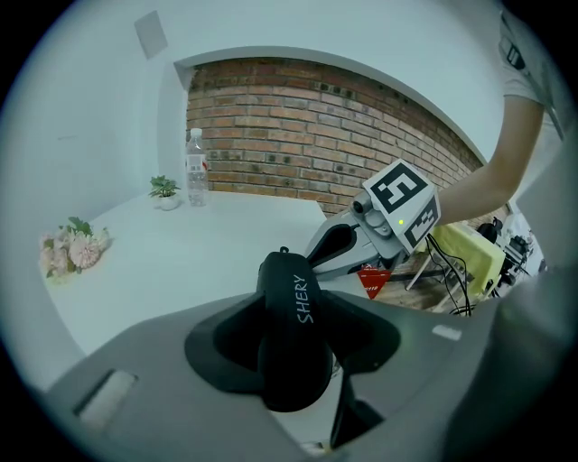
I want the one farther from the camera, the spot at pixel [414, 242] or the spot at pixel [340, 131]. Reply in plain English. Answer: the spot at pixel [340, 131]
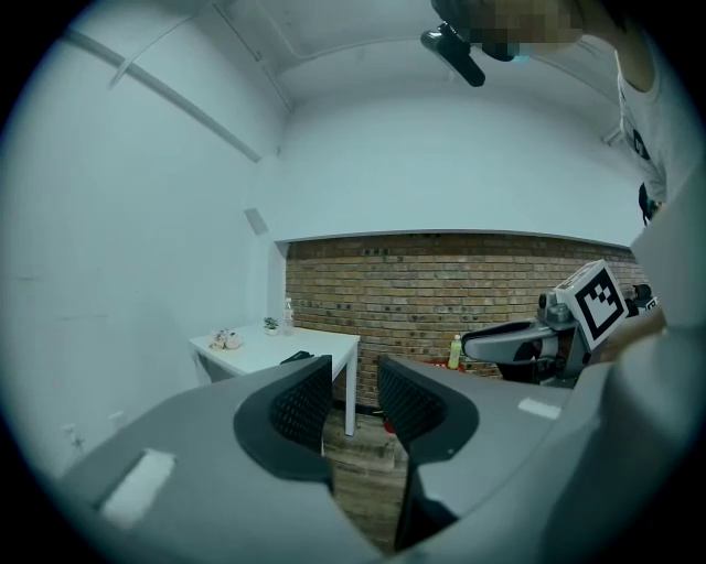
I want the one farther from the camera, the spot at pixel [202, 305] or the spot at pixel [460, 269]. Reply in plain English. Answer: the spot at pixel [460, 269]
